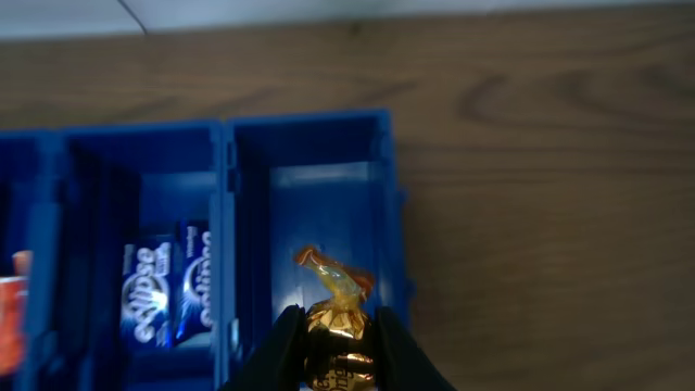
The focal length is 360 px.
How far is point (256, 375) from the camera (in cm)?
6.3
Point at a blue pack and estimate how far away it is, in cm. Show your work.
Location: (146, 288)
Edge pixels: (145, 348), (148, 237)
Size in the image = √((148 - 145)² + (348 - 237)²) = 111 px
True size ≈ 7.3 cm
Distance = focal length · true size / size in the image = 360 · 7.3 / 111 = 23.7 cm
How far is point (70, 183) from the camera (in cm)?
20.2
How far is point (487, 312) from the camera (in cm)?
26.6
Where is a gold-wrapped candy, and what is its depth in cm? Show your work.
Location: (339, 363)
Edge pixels: (307, 319), (369, 318)
Size in the image = √((369 - 307)² + (319 - 318)²) = 62 px
True size ≈ 1.5 cm
Distance = focal length · true size / size in the image = 360 · 1.5 / 62 = 8.7 cm
